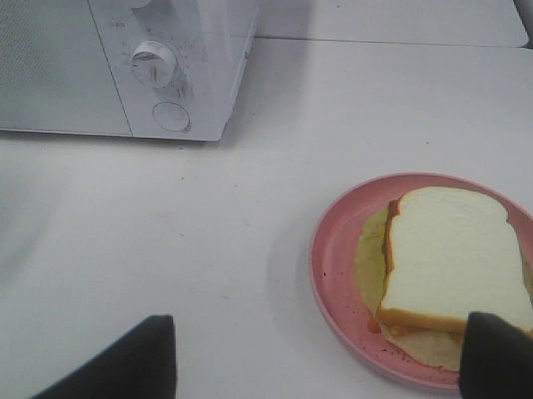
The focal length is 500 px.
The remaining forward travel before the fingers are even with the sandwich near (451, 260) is twenty-four centimetres.
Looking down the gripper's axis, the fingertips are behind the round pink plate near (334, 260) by twenty-nine centimetres.
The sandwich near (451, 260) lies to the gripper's right.
